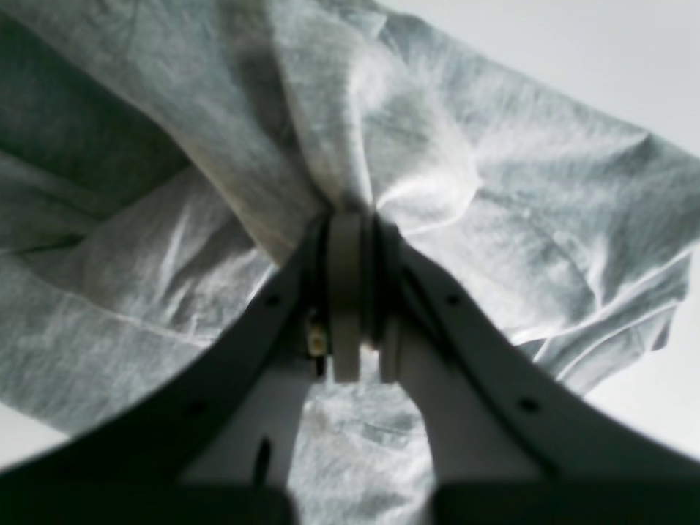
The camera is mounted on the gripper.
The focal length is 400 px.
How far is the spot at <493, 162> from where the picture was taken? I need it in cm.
Around 16.8 centimeters.

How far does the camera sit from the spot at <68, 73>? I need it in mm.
Approximately 154 millimeters.

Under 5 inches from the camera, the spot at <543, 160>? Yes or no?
no

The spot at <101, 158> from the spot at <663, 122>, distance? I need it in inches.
9.6 inches

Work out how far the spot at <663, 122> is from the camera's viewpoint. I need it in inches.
Approximately 7.1 inches.

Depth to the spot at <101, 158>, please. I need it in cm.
It's roughly 16.0 centimeters from the lens.

